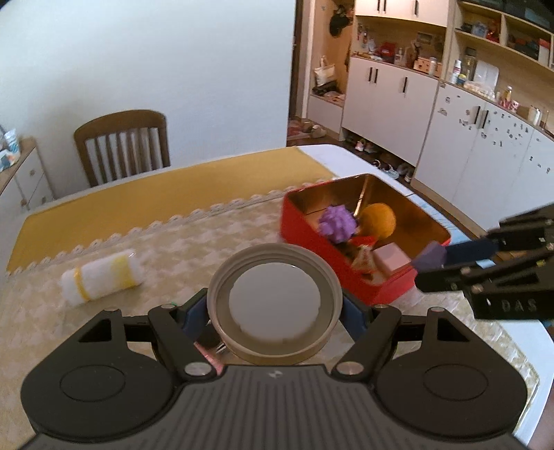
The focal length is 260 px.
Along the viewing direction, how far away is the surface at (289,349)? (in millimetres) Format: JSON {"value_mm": 112}
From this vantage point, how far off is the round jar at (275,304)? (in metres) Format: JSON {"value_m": 0.127}
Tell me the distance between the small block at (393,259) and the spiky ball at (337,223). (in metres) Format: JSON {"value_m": 0.093}
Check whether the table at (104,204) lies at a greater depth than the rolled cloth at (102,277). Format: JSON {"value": true}
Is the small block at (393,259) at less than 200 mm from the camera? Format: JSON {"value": false}
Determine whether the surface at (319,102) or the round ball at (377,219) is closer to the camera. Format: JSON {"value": "round ball at (377,219)"}
